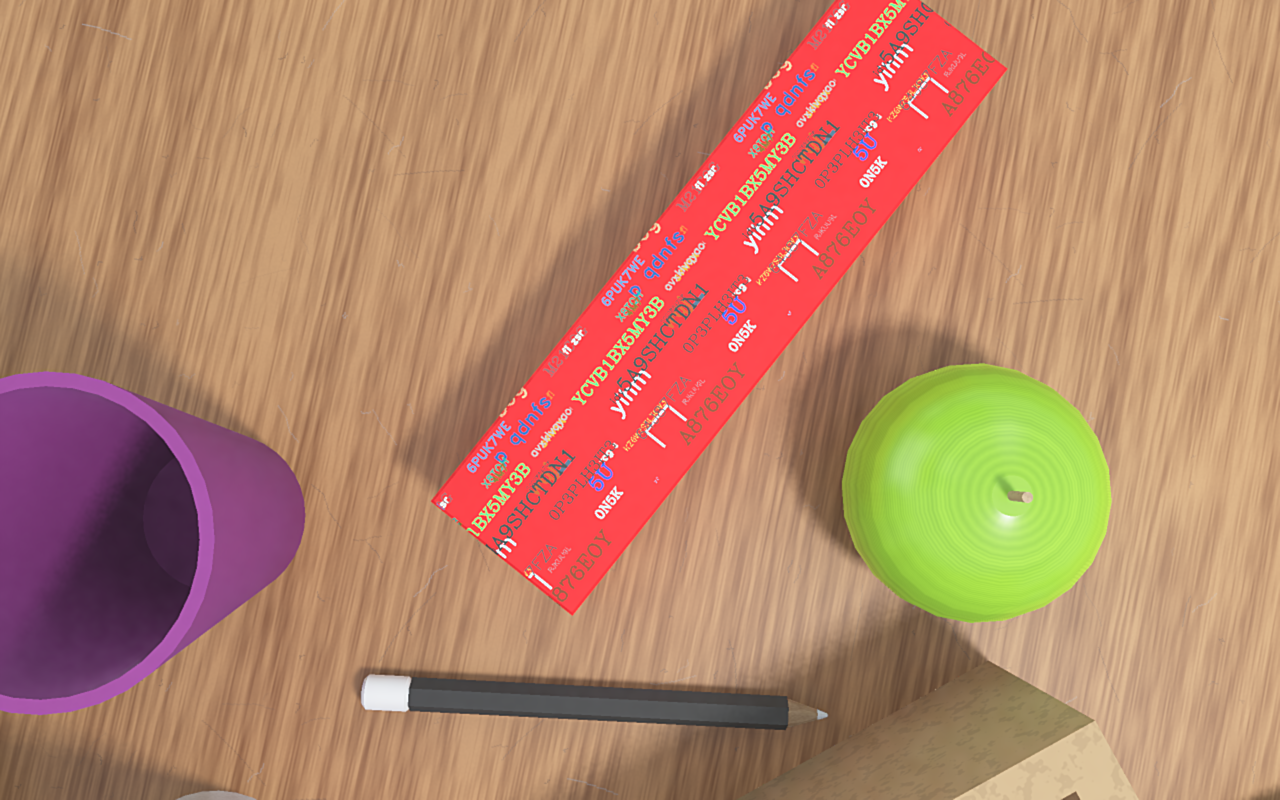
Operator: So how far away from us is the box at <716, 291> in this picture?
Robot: Approximately 296mm.
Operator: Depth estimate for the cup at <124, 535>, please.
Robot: Approximately 312mm.
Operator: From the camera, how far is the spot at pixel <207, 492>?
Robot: Approximately 228mm.
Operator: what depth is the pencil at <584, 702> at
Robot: Approximately 316mm.
